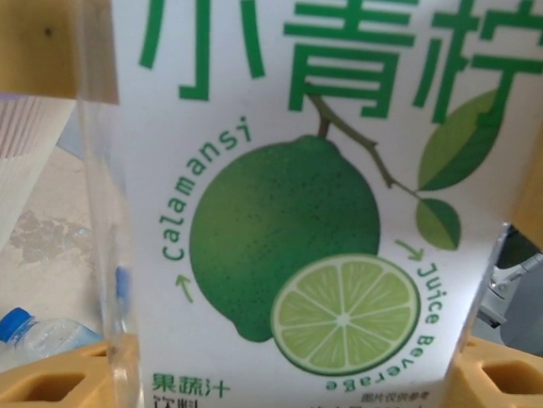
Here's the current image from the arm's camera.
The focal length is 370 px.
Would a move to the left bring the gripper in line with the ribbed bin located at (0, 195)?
yes
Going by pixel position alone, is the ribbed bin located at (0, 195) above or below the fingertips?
above
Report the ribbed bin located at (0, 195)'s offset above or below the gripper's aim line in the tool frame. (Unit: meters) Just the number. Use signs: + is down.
0.056
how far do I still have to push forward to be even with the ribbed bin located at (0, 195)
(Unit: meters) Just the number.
0.222
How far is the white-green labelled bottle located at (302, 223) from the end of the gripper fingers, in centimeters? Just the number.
5.3
